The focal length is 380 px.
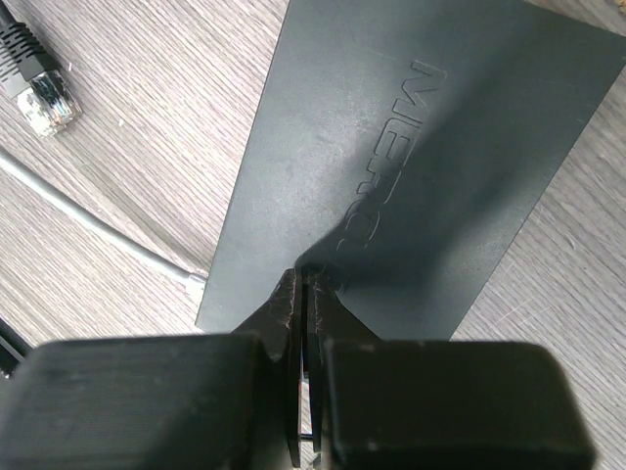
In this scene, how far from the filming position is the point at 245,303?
16.5 cm

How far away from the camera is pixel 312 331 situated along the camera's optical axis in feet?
0.284

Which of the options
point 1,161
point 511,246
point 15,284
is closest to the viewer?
point 511,246

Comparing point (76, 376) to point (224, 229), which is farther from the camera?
point (224, 229)

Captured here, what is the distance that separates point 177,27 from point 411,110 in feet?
0.350

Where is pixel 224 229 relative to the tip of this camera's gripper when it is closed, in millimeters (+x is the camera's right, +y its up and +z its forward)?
(-34, 20, 7)

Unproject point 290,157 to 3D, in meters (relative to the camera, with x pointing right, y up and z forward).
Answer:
(-0.009, 0.028, 0.139)

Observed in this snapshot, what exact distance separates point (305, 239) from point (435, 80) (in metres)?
0.071

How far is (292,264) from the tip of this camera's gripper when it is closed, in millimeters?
9

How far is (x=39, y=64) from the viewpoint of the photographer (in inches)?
6.82

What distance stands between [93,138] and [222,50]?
0.082m

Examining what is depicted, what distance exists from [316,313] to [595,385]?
0.140 meters

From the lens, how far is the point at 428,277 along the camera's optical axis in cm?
14.0

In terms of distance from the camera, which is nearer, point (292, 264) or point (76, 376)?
point (76, 376)

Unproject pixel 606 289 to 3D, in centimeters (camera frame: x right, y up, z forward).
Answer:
(11.3, -2.1, 14.7)

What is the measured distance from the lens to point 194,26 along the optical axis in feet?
0.517

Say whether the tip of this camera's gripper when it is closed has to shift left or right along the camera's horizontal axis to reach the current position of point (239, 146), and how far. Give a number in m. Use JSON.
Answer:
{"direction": "left", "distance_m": 0.030}

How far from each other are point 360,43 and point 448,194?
0.185 ft

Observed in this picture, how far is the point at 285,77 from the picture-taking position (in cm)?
13.0

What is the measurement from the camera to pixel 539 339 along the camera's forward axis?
16.0cm

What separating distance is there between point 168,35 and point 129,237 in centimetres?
10.1

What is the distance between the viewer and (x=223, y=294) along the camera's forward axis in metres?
0.166

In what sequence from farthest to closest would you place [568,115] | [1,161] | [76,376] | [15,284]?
[15,284] > [1,161] > [568,115] > [76,376]

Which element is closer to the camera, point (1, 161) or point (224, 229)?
point (224, 229)

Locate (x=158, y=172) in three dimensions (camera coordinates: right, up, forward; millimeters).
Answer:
(-75, 30, 183)

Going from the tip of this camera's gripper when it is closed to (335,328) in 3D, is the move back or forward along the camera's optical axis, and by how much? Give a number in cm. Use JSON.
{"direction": "back", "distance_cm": 6.1}

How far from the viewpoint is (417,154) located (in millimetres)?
127
